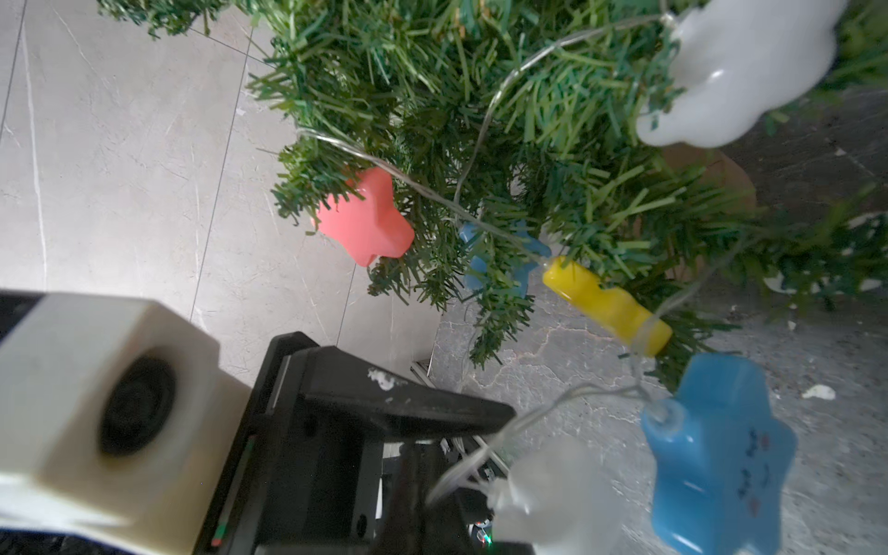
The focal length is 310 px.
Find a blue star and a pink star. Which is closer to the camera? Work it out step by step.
Blue star: pixel (476, 272), depth ≈ 17.3 cm
Pink star: pixel (365, 224), depth ≈ 14.6 cm
Compare the depths: 14.6 < 17.3
Closer to the camera: pink star
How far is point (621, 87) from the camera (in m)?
0.102
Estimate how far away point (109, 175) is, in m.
0.460
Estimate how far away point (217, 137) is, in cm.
50.4
